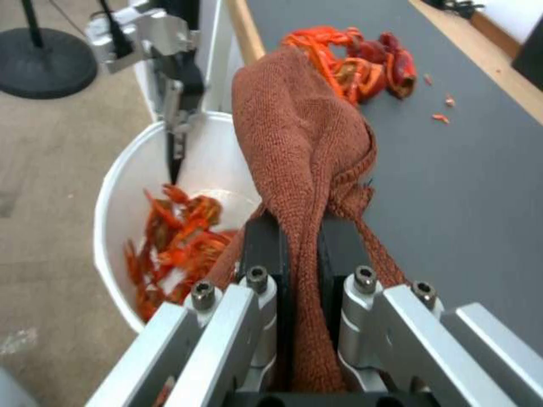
is the camera less than 7 in away from the spot at (487, 120)
No.
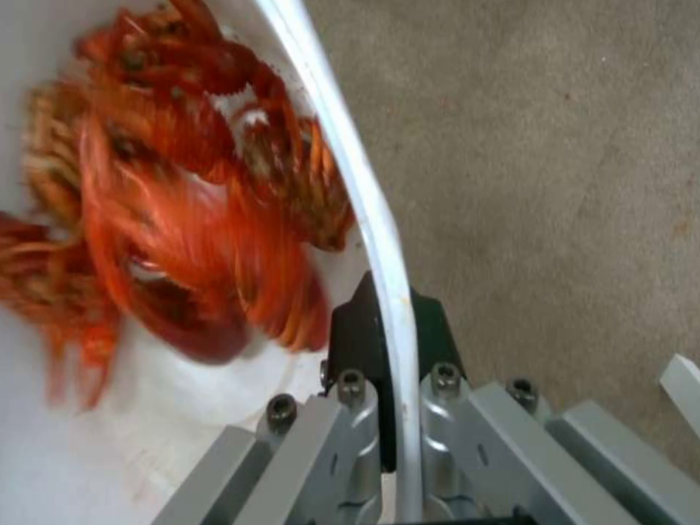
is the camera less than 7.6 in away from the spot at (408, 394)
Yes.
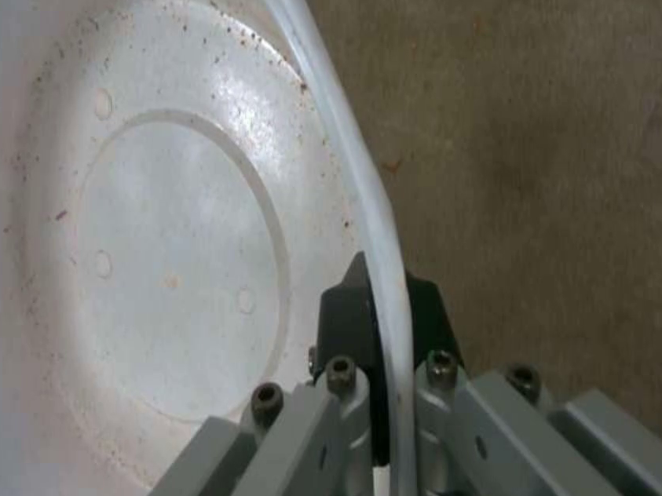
is the camera less than 7 in away from the spot at (351, 333)
Yes.
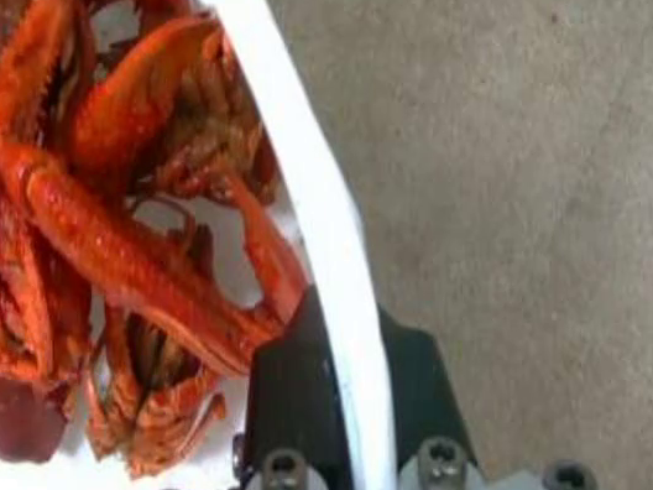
is the camera less than 8.7 in away from the spot at (259, 326)
Yes.
